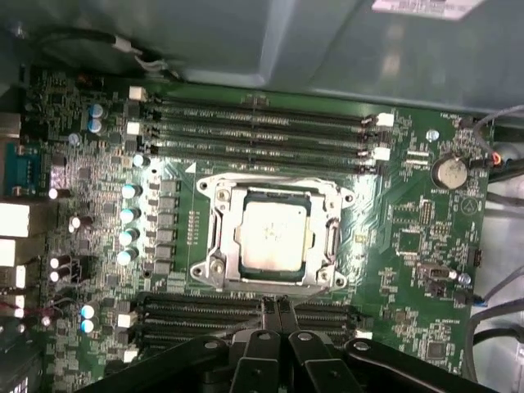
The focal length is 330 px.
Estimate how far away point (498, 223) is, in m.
0.239
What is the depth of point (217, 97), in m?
0.206
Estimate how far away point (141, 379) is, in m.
0.085
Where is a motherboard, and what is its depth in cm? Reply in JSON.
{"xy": [201, 200], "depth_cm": 21.0}
